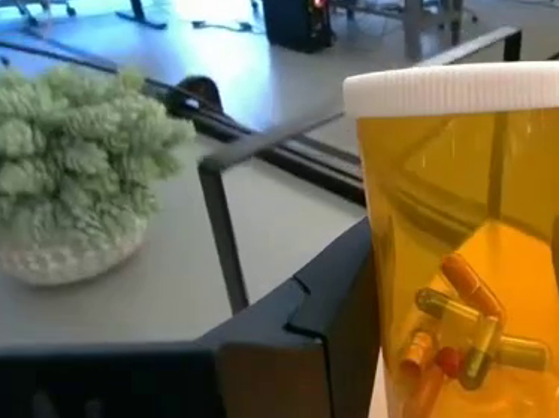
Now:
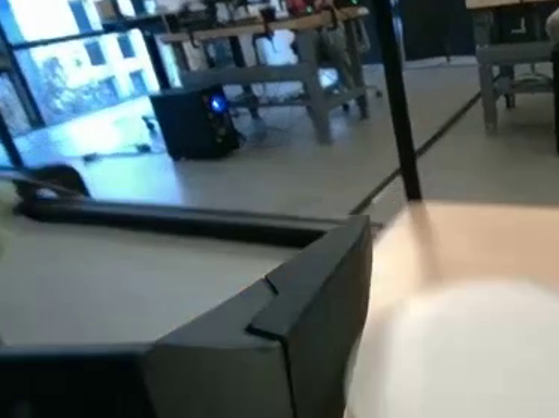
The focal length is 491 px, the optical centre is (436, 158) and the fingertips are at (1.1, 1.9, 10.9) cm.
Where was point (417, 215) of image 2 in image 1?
[493, 233]
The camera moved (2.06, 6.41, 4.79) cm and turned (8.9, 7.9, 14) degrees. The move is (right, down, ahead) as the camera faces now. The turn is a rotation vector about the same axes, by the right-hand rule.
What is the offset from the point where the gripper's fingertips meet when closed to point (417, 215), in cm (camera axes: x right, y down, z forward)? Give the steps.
Same point in image 1: (493, 233)
Lens distortion: small
With the camera's turn undone = (493, 233) rotated by (-8.9, -7.9, -14) degrees = (453, 303)
Disparity in y = 303 − 215 = 88 px
Pixels from centre = 303 − 158 = 145 px
Depth = (focal length × move down − pixels from centre × move ahead) ÷ disparity = (491 × 6.41 − 145 × 4.79) ÷ 88 = (3147.31 − 694.55) ÷ 88 = 2452.76 ÷ 88 = 27.9 cm
Right of the camera = (x − centre x) × depth ÷ focal length = (417 − 436) × 27.9 ÷ 491 = -1.1 cm
Down from the camera = (y − centre y) × depth ÷ focal length = (215 − 158) × 27.9 ÷ 491 = 3.2 cm
From the fingertips = (right, down, depth) − fingertips = (-1.1, 3.2, 27.9) − (1.1, 1.9, 10.9) = (-2.2, 1.3, 17.0) cm
Would closing now pinch that exact spot? no
